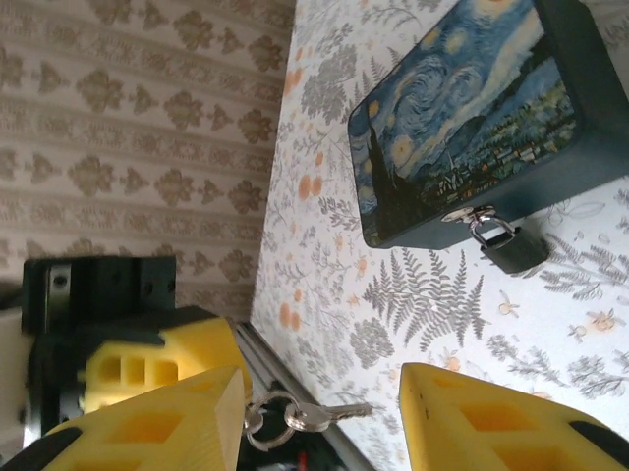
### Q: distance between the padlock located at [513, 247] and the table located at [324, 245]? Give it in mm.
291 millimetres

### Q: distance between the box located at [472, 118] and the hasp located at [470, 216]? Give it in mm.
62 millimetres

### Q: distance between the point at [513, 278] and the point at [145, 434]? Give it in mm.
267 millimetres

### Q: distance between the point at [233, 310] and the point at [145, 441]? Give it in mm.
759 millimetres

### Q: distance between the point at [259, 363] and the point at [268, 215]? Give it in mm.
264 millimetres

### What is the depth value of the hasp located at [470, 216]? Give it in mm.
The hasp located at [470, 216] sits about 248 millimetres away.

